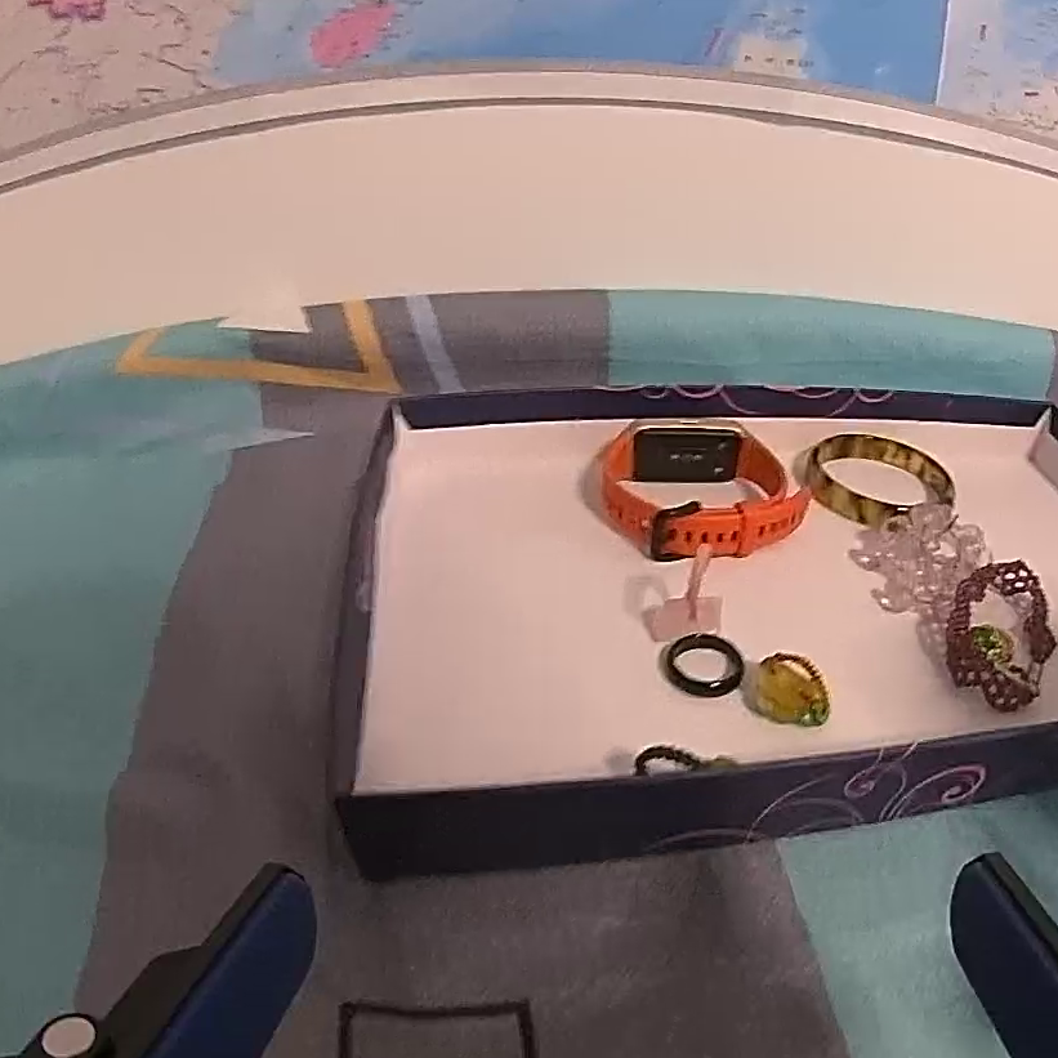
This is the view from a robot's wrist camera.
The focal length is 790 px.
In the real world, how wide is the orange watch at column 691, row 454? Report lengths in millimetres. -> 69 millimetres, roughly.
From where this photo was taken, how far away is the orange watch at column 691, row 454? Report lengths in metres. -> It's roughly 0.287 metres from the lens.
